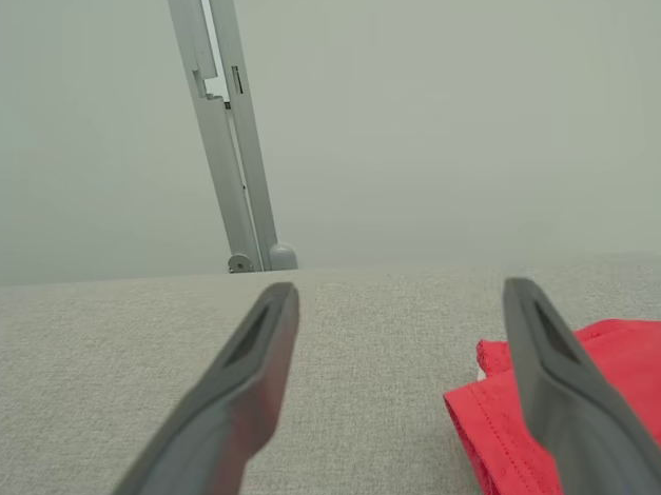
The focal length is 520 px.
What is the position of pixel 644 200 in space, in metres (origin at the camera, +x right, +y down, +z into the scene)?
(0.448, -0.068, 0.703)

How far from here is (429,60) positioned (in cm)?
65.9

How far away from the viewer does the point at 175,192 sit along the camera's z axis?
0.771 m

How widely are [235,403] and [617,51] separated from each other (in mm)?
714

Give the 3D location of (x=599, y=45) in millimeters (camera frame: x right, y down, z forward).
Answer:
(337, -254, 624)

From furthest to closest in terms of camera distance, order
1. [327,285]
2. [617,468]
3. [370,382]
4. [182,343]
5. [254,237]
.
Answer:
[254,237]
[327,285]
[182,343]
[370,382]
[617,468]

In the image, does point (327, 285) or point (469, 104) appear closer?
point (327, 285)

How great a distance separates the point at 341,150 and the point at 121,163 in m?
0.309

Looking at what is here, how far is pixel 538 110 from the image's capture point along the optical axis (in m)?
0.668

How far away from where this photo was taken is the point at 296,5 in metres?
0.651

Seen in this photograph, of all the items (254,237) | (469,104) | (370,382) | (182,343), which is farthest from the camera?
(254,237)

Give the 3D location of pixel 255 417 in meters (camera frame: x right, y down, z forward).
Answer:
(-0.012, 0.027, 0.084)

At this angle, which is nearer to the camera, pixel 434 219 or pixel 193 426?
pixel 193 426

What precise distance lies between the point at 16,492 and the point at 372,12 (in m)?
0.593

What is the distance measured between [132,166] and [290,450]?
589 millimetres

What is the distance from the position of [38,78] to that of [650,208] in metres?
0.859

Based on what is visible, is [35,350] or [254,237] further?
[254,237]

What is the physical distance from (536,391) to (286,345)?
0.146 feet

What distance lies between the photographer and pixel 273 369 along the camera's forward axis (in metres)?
0.090

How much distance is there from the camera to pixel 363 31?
65.4cm

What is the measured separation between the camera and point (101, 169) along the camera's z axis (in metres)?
0.767

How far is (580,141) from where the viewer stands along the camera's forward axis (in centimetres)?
67.8

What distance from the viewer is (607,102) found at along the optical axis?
652mm
